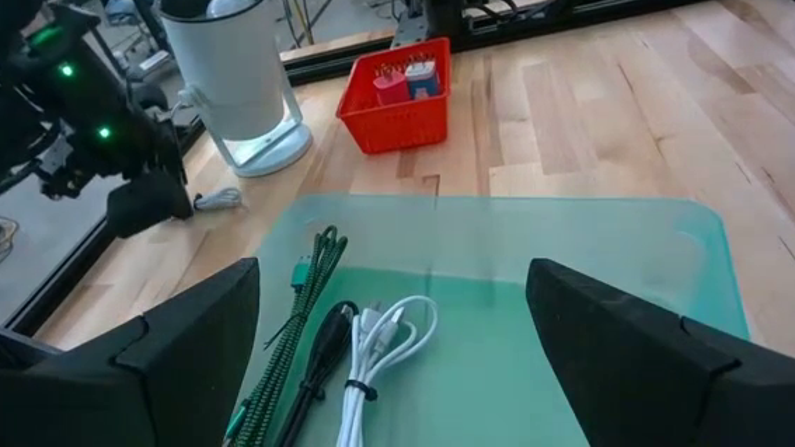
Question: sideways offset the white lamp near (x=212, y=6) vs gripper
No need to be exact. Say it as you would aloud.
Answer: Left by fifteen centimetres.

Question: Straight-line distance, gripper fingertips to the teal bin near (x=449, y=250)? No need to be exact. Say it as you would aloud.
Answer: Twenty-four centimetres.

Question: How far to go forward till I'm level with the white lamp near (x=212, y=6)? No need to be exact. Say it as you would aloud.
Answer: Thirty-eight centimetres.

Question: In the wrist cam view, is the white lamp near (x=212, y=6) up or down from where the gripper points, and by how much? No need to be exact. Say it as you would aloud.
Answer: Up by eight centimetres.

